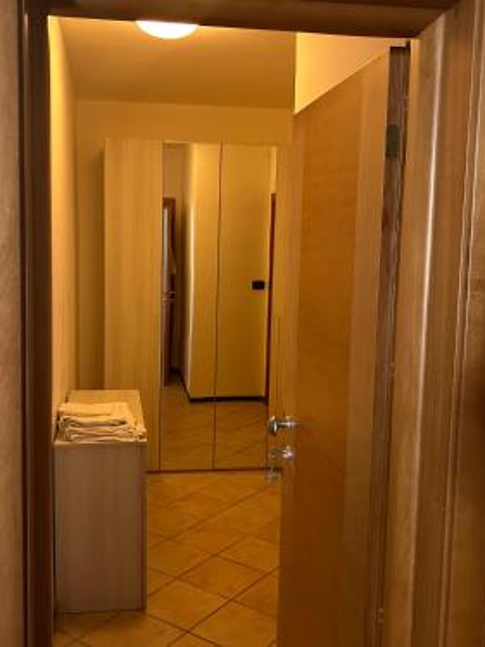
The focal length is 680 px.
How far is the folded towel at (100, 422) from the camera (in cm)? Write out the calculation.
Opposite edges: (56, 424), (142, 424)
Physical size ≈ 34.7 cm
Apparent size = 142 - 56 = 86 px
Depth = focal length * physical size / apparent size = 680 * 34.7 / 86 = 274.4 cm
